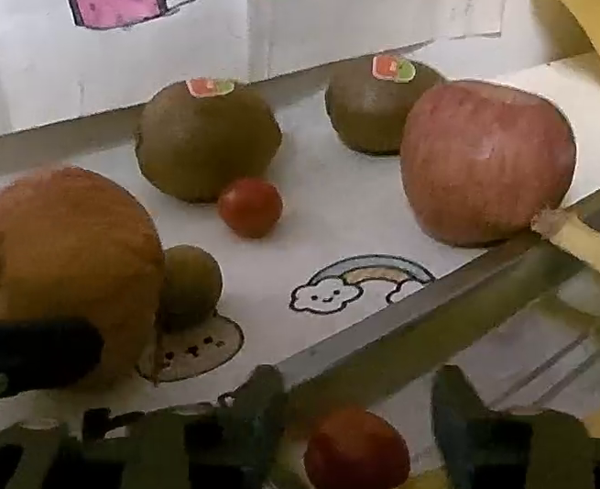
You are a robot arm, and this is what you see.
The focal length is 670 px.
(1) What is the distance between the camera and the surface at 406,281?
A. 25.0 cm
B. 12.9 cm
C. 48.6 cm
D. 94.4 cm
Solution: A
(2) From where this photo was taken, how far away is the surface at 357,201?
A. 30.2 cm
B. 59.2 cm
Solution: A
(3) Of the surface at 564,318 and the surface at 168,181, which one is farther from the camera?
A. the surface at 168,181
B. the surface at 564,318
Solution: A
(4) What distance is the surface at 453,141 from the camera at?
A. 24.1 cm
B. 13.4 cm
Solution: A
